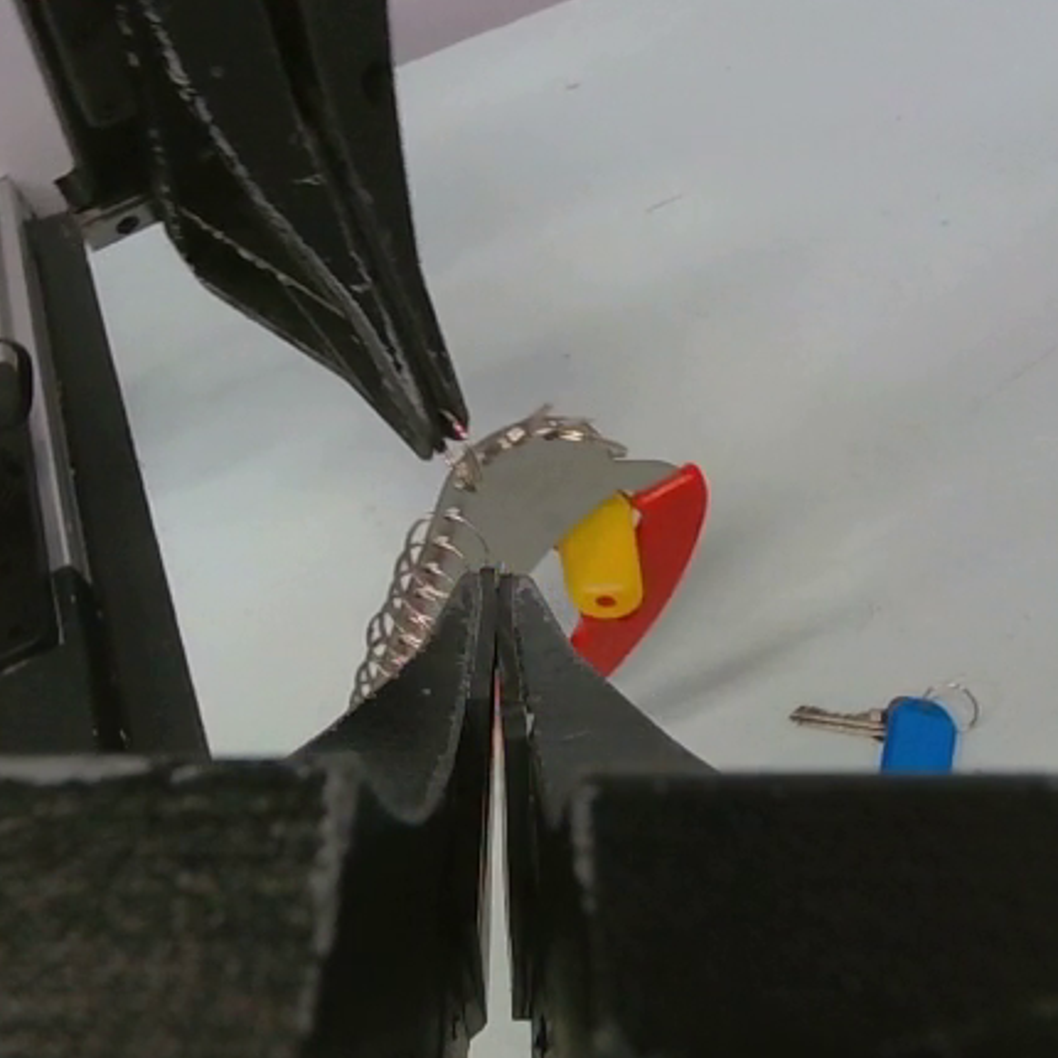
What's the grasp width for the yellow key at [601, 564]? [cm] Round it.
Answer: 2 centimeters
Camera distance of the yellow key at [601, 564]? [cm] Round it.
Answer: 26 centimeters
